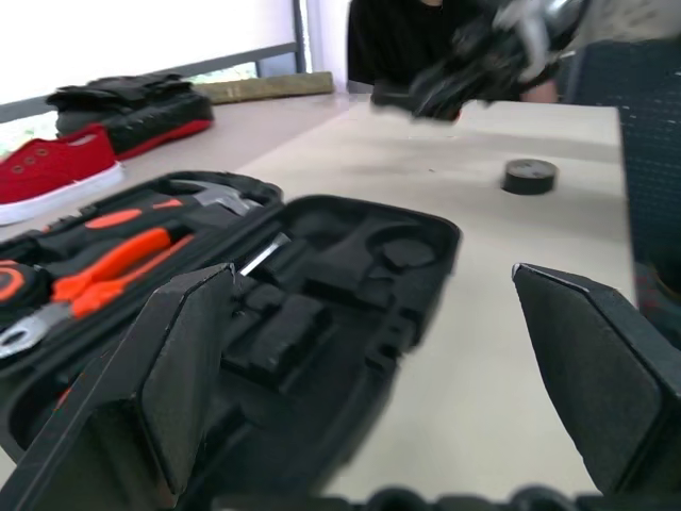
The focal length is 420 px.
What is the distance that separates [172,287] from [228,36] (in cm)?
117.8

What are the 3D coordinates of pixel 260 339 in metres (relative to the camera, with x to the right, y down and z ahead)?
(-0.038, 0.041, 0.204)

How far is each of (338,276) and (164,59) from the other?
890 millimetres

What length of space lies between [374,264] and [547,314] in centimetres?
17.2

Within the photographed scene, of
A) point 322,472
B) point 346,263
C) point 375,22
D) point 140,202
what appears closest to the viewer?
point 322,472

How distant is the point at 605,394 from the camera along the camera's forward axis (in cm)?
6.9

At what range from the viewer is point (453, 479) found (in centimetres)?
16.0

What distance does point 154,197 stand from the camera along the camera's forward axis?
1.125ft

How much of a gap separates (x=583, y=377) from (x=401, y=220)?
224 mm

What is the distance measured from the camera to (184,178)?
0.372 meters

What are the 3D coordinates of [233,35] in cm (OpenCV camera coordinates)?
(-27.7, -57.8, 109.1)

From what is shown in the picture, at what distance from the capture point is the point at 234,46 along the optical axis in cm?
110.1

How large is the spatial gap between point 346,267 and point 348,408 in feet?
0.328

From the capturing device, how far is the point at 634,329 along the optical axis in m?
0.067

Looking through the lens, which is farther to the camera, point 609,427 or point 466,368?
point 466,368

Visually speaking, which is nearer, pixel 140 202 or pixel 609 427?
pixel 609 427

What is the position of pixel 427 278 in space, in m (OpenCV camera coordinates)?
(0.051, 0.013, 0.243)

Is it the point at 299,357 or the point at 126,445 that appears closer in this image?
the point at 126,445

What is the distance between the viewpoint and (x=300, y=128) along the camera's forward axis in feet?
1.931

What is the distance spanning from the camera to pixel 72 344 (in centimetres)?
19.5

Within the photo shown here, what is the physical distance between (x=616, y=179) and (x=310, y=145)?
1.084 ft

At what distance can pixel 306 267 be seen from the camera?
0.254 meters

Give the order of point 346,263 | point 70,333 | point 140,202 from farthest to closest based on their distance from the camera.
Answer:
point 140,202 → point 346,263 → point 70,333
